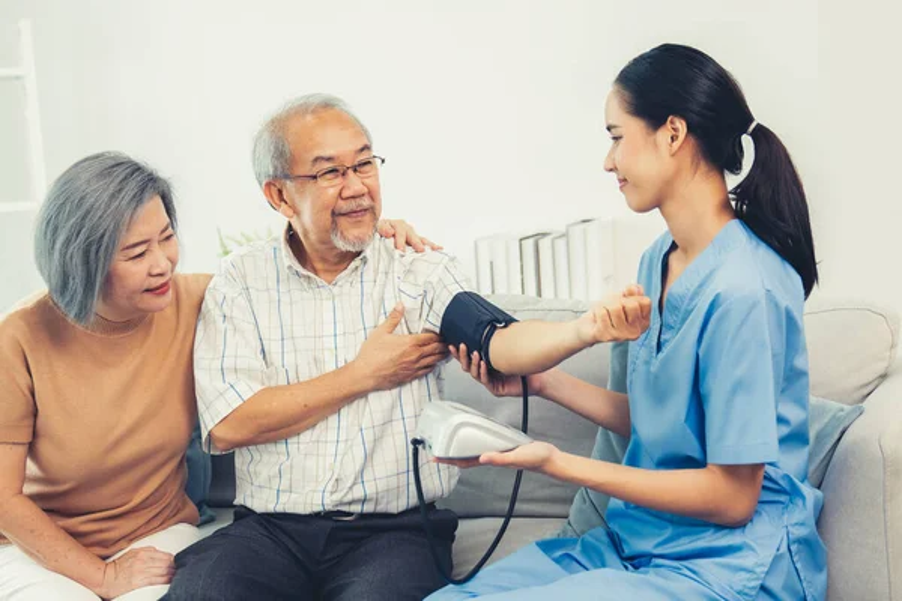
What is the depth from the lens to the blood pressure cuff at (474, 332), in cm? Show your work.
Edge pixels: (459, 292), (495, 369)
Physical span across the view ≈ 14.3 cm
Apparent span = √((495 - 459)² + (369 - 292)²) = 85 px
Focal length ≈ 1050 px
Depth = focal length · physical span / apparent span = 1050 · 14.3 / 85 = 176.6 cm
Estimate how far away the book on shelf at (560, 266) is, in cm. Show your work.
Edge pixels: (559, 234), (562, 299)
Physical span across the view ≈ 19.9 cm
Apparent span = √((562 - 559)² + (299 - 234)²) = 65 px
Depth = focal length · physical span / apparent span = 1050 · 19.9 / 65 = 321.5 cm
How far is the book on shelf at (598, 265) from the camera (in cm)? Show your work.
Edge pixels: (598, 219), (601, 299)
Physical span across the view ≈ 24.4 cm
Apparent span = √((601 - 598)² + (299 - 219)²) = 80 px
Depth = focal length · physical span / apparent span = 1050 · 24.4 / 80 = 320.2 cm
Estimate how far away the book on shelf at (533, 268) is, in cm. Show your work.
Edge pixels: (536, 232), (525, 295)
Physical span across the view ≈ 19.1 cm
Apparent span = √((536 - 525)² + (295 - 232)²) = 64 px
Depth = focal length · physical span / apparent span = 1050 · 19.1 / 64 = 313.4 cm
